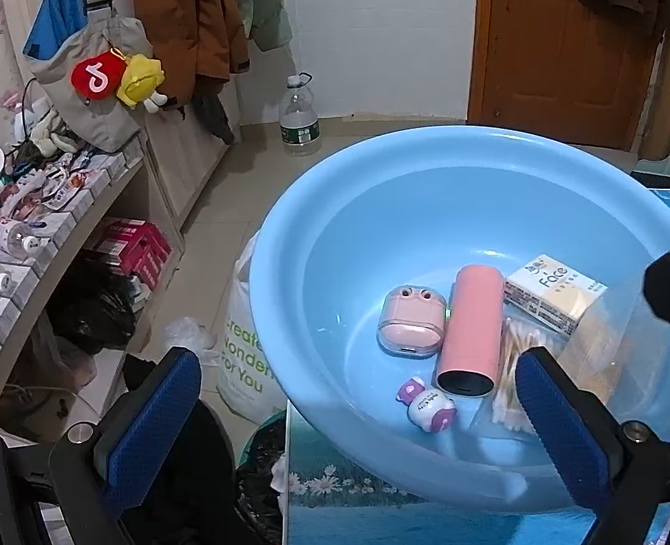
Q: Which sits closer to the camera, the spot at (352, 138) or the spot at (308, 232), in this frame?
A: the spot at (308, 232)
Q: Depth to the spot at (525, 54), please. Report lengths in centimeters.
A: 123.1 centimeters
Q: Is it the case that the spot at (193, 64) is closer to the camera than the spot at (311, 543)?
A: no
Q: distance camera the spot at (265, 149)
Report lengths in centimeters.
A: 157.4 centimeters
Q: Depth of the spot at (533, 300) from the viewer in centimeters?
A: 23.2 centimeters
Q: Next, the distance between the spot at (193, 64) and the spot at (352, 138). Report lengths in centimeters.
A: 87.6 centimeters
